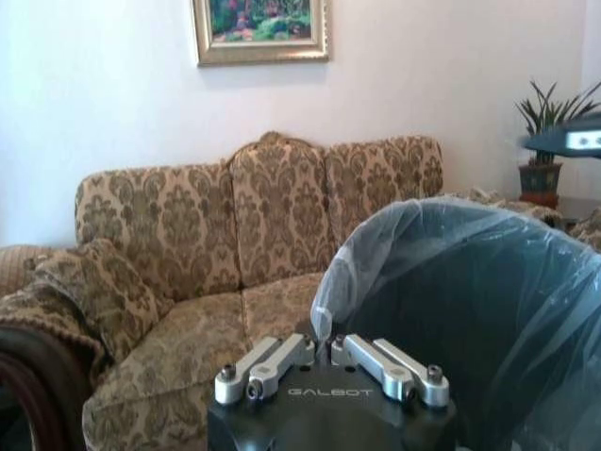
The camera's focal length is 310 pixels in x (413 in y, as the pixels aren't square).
Operator: Is the spot at [91, 319] farther from the camera than the spot at [538, 67], or is it the other way around?
Robot: The spot at [538, 67], it's more distant.
Operator: depth from camera for the spot at [452, 101]
Robot: Around 221 centimeters.
Operator: How far are the spot at [91, 319] and the spot at [73, 23] from each other?
Robot: approx 127 centimeters
Operator: how far is the spot at [320, 125] from the spot at [479, 113] in real life
Robot: Looks like 125 centimeters.
